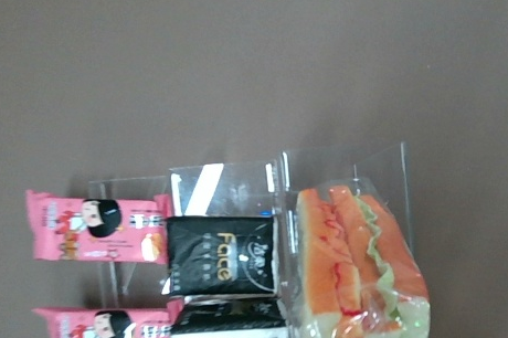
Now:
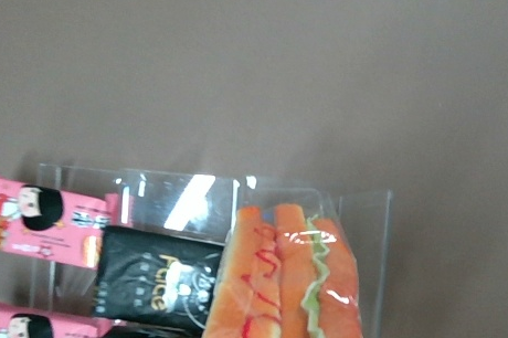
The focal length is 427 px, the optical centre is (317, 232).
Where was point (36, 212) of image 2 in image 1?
[99, 221]
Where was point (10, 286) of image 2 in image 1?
[79, 296]
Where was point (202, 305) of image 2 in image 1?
[260, 269]
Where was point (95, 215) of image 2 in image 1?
[149, 215]
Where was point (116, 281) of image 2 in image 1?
[185, 261]
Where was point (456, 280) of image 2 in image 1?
[471, 221]
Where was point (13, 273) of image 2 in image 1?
[80, 284]
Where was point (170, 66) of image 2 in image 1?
[183, 76]
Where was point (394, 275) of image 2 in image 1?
[415, 226]
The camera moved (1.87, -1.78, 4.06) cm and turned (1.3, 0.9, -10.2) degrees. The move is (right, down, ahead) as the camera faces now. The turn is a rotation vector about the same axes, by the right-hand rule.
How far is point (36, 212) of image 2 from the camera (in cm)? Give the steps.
In image 1: (99, 221)
Lens distortion: small
Corrected for the turn = (99, 221) rotated by (-1.3, -0.9, 10.2) degrees = (95, 191)
Disparity in x = 95 - 36 = 59 px
Pixels from centre = 95 - 317 = -222 px
Depth = (focal length * move right - pixels from centre * move ahead) / disparity = (427 * 1.87 - (-222) * 4.06) / 59 = (798.49 - (-901.32)) / 59 = 1699.81 / 59 = 28.8 cm
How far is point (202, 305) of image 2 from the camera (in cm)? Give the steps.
In image 1: (260, 269)
Lens distortion: small
Corrected for the turn = (260, 269) rotated by (-1.3, -0.9, 10.2) degrees = (247, 267)
Disparity in x = 247 - 202 = 45 px
Pixels from centre = 247 - 317 = -70 px
Depth = (focal length * move right - pixels from centre * move ahead) / disparity = (427 * 1.87 - (-70) * 4.06) / 45 = (798.49 - (-284.2)) / 45 = 1082.69 / 45 = 24.1 cm
